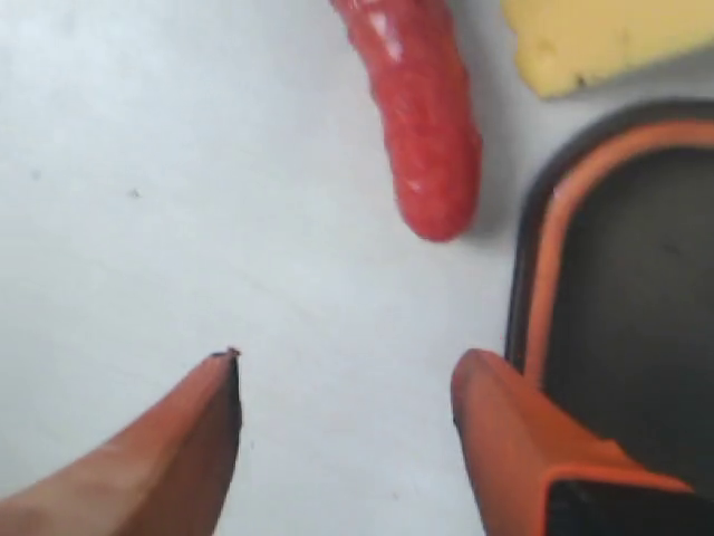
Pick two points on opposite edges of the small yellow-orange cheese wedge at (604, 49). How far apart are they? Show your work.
True span: about 4.8 cm
Opposite edges: (517, 49), (697, 49)
Span in pixels = 697 - 517 = 180 px
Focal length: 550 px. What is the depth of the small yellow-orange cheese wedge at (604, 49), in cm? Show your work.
Distance = focal length * true span / span in pixels = 550 * 4.8 / 180 = 14.7 cm
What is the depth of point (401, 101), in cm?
15.0
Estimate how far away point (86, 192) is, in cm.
20.9
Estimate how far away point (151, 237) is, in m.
0.208
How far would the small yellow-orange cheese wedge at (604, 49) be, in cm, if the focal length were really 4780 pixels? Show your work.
Distance = focal length * true span / span in pixels = 4780 * 4.8 / 180 = 127.5 cm
